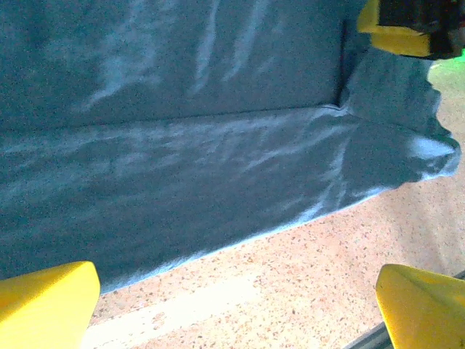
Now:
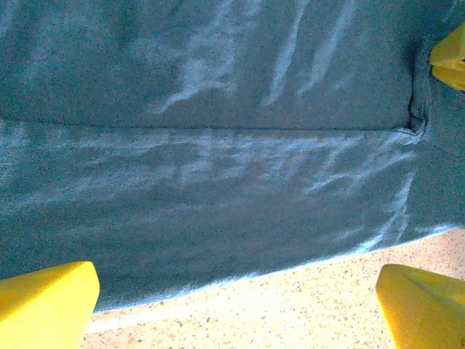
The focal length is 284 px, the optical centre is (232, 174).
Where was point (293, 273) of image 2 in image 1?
[243, 245]
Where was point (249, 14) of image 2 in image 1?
[164, 9]
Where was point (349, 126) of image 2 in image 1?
[277, 106]
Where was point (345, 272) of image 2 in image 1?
[293, 238]
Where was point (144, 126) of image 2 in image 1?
[71, 125]
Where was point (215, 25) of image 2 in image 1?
[130, 21]
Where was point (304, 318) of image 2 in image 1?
[260, 285]
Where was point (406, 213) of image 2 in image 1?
[342, 181]
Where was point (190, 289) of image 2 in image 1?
[140, 274]
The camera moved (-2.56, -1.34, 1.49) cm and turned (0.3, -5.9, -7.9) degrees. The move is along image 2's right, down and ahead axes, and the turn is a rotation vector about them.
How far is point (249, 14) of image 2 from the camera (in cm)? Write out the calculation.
Match in image 1: (164, 9)
Lens distortion: small
With the camera's turn undone = (164, 9) rotated by (-0.3, 5.9, 7.9) degrees = (217, 8)
Disparity in x = 217 − 249 = -32 px
Pixels from centre = 217 − 232 = -15 px
Depth = (focal length × move right − pixels from centre × move ahead) ÷ disparity = (284 × (-2.56) − (-15) × 1.49) ÷ (-32) = (-727.04 − (-22.35)) ÷ (-32) = -704.69 ÷ (-32) = 22.0 cm
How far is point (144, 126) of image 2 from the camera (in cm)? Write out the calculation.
Match in image 1: (71, 125)
Lens distortion: small
With the camera's turn undone = (71, 125) rotated by (-0.3, 5.9, 7.9) degrees = (115, 110)
Disparity in x = 115 − 144 = -29 px
Pixels from centre = 115 − 232 = -117 px
Depth = (focal length × move right − pixels from centre × move ahead) ÷ disparity = (284 × (-2.56) − (-117) × 1.49) ÷ (-29) = (-727.04 − (-174.33)) ÷ (-29) = -552.71 ÷ (-29) = 19.1 cm
